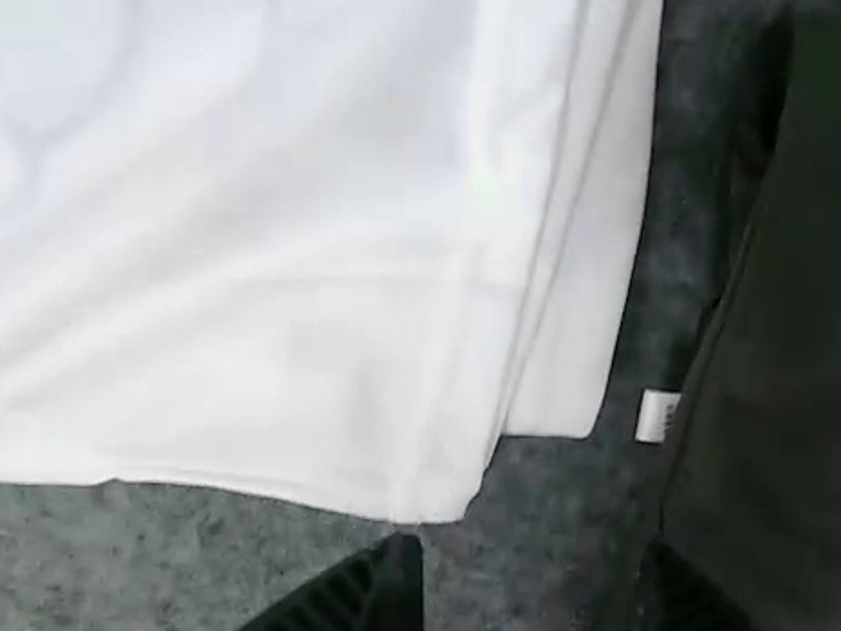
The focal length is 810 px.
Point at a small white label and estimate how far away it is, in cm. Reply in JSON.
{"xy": [657, 404], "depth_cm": 18.7}
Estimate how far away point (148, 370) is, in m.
0.201
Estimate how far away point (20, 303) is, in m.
0.194
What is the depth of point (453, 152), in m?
0.178
